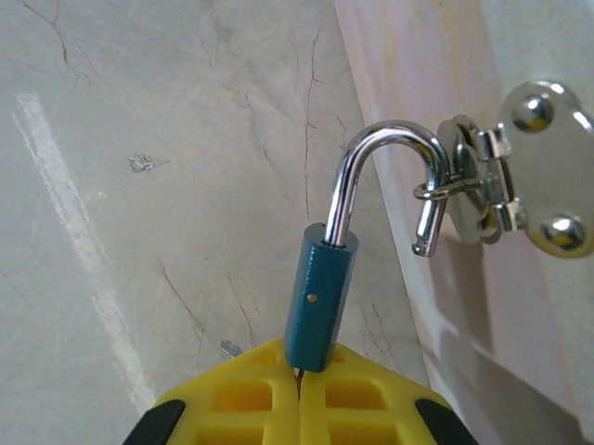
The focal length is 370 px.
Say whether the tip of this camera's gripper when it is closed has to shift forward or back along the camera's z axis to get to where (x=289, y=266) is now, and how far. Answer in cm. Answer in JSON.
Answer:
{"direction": "forward", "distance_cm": 2.7}

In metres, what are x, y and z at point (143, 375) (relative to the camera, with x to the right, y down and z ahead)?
(-0.048, 0.049, 0.116)

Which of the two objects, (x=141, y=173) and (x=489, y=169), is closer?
(x=489, y=169)

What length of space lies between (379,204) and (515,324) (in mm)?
64

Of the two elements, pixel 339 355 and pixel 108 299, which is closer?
pixel 339 355

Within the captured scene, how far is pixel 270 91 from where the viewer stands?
117 mm

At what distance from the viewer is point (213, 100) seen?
0.377ft

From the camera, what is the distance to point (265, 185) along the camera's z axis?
0.387 feet

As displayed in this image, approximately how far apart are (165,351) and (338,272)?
0.08 meters

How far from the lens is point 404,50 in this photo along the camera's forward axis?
0.08 meters

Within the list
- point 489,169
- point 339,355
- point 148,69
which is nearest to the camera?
point 489,169

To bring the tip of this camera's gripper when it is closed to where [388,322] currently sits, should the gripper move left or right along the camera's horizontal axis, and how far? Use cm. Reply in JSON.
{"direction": "right", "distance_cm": 3.1}

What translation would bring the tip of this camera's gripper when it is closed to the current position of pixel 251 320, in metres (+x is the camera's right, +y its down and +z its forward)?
(-0.015, -0.003, 0.026)

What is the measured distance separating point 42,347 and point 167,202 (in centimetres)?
6.0

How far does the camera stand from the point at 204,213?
0.381 feet

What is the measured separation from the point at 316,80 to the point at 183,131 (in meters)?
0.05

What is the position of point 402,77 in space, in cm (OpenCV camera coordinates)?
(2.6, -3.4, 8.5)

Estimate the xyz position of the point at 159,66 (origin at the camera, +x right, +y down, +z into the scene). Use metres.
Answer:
(-0.042, -0.049, 0.113)

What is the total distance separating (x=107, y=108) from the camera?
0.367 feet

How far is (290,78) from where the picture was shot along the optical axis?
117 mm

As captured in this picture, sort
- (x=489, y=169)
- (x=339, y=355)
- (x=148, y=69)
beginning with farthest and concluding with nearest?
(x=148, y=69)
(x=339, y=355)
(x=489, y=169)

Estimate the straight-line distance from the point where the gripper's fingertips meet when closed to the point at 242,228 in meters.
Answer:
0.04

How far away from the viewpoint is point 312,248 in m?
0.07

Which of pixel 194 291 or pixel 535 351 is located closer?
pixel 535 351

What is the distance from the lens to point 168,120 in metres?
0.11

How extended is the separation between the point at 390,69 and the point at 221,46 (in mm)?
55

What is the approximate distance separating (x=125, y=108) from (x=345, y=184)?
0.271 ft
